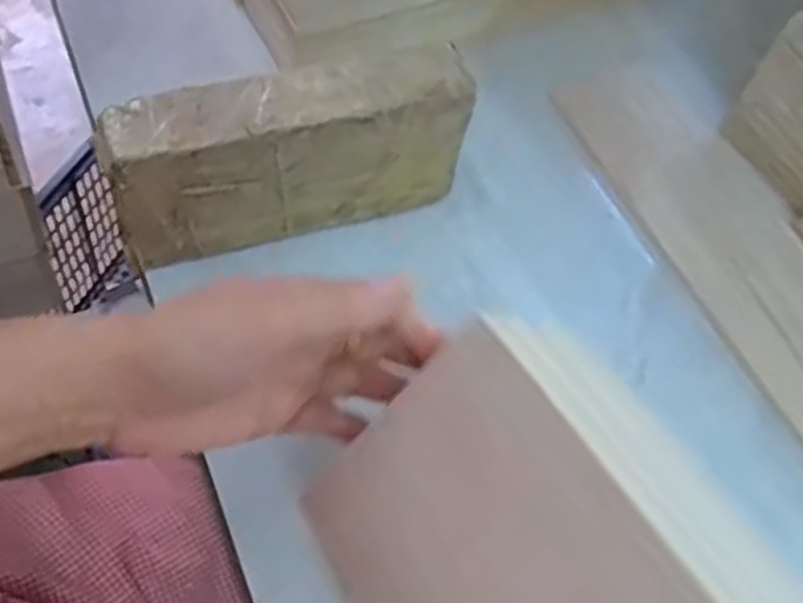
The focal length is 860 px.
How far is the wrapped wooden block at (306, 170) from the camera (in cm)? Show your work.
Edge pixels: (111, 191), (472, 109)
True span ≈ 22.0 cm
Span in pixels = √((472 - 111)² + (191 - 109)²) = 370 px
Depth = focal length × true span / span in pixels = 860 × 22.0 / 370 = 51.1 cm
